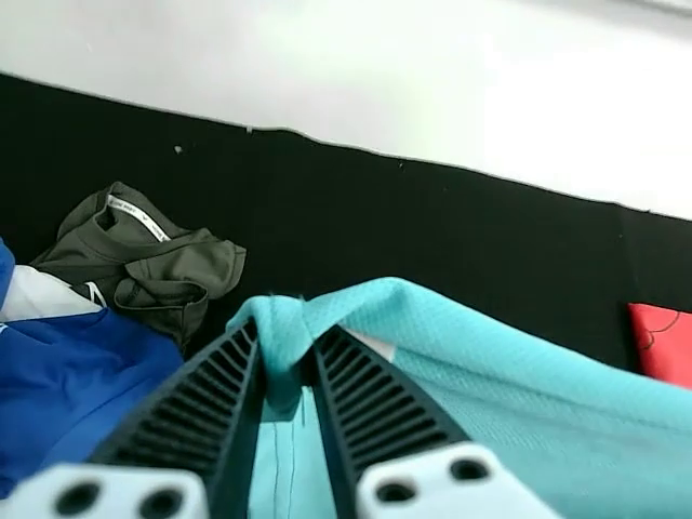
Query: Who is nearer to the camera, the spot at pixel column 647, row 249 or the spot at pixel column 562, row 103?
Result: spot at pixel column 647, row 249
Query: The spot at pixel column 265, row 21 is how far from the camera? I need it in cm. Digits only.
Result: 50.1
Query: The spot at pixel column 670, row 344 or the spot at pixel column 131, row 132, which one's closer?
Result: spot at pixel column 670, row 344
Query: How far is the spot at pixel column 647, row 249 located from the spot at pixel column 270, row 204? I need it in cm. Digits only.
Result: 35.9
Query: Camera-to-spot at pixel column 228, row 48 range? I need it in cm. Digits only.
Result: 51.4
Query: What's the depth of the spot at pixel column 270, row 204 in this frame? I need it in cm. Digits only.
Result: 47.5
